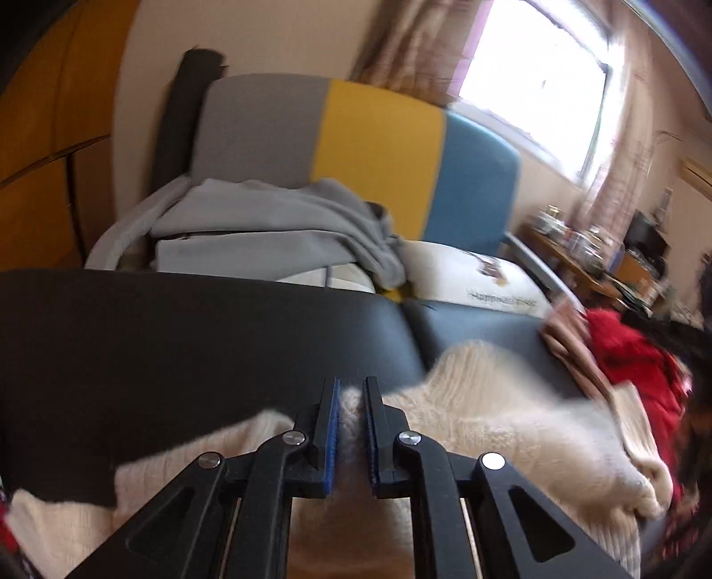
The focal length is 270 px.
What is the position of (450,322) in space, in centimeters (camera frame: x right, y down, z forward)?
(13.5, 1.6, 35.4)

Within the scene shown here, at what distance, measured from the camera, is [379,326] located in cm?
31.5

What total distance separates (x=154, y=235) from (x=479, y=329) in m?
0.66

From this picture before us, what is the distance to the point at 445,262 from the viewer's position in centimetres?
70.0

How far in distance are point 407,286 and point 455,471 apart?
0.70 meters

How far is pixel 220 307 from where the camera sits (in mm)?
277

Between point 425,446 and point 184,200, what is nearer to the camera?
point 425,446

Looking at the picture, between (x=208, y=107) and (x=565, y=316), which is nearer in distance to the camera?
(x=565, y=316)

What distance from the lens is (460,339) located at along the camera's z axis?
333 mm

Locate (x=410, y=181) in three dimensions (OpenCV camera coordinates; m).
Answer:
(0.187, -0.396, 0.766)

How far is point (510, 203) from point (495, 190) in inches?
3.75

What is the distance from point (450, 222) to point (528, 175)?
2.354ft

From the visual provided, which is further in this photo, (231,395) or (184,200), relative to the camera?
(184,200)

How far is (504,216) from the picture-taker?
2.877 feet

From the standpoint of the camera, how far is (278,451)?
6.8 centimetres

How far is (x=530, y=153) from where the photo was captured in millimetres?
993

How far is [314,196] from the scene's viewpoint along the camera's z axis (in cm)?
63.7
